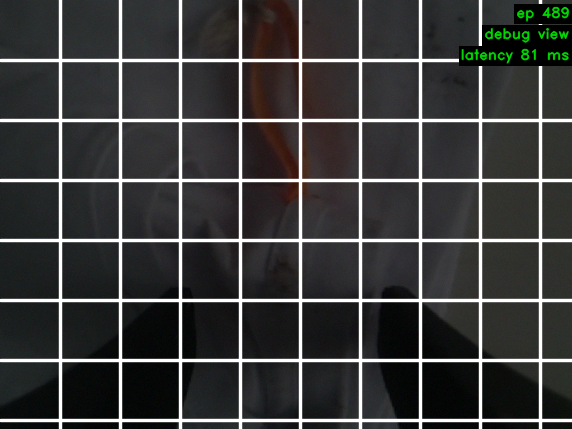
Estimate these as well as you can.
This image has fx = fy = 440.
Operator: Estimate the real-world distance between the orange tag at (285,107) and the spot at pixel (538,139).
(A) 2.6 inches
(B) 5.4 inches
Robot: (A) 2.6 inches
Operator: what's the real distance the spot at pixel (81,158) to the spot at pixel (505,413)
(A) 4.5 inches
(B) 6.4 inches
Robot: (A) 4.5 inches
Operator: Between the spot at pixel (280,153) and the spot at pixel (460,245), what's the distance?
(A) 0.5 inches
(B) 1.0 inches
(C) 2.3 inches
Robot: (C) 2.3 inches
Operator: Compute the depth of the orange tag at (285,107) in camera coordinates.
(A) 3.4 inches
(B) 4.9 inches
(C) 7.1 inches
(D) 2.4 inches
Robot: (B) 4.9 inches
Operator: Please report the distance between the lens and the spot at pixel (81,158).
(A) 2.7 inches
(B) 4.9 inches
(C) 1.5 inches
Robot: (B) 4.9 inches
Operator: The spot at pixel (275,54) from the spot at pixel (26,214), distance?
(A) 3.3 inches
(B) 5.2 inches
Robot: (A) 3.3 inches
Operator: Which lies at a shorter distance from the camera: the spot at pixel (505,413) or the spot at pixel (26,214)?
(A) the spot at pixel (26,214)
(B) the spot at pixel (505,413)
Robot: (B) the spot at pixel (505,413)
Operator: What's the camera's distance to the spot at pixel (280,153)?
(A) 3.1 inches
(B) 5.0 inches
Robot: (B) 5.0 inches
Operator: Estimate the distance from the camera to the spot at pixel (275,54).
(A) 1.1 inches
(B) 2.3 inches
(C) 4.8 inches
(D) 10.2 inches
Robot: (C) 4.8 inches
